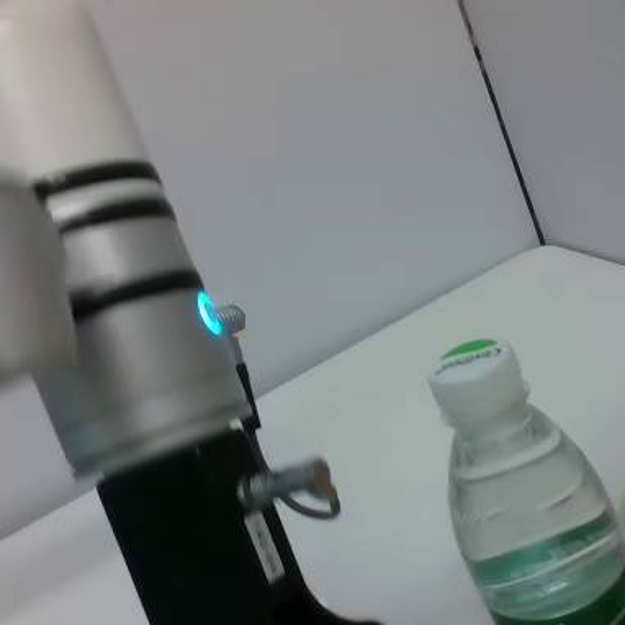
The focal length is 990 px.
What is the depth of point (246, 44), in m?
0.784
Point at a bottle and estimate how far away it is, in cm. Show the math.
Location: (534, 516)
Edges: (475, 585), (616, 524)
Apparent span = √((616 - 475)² + (585 - 524)²) = 154 px
Actual span ≈ 5.7 cm
Distance = focal length · actual span / apparent span = 990 · 5.7 / 154 = 36.6 cm
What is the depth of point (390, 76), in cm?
83.1
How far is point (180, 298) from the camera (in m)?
0.296
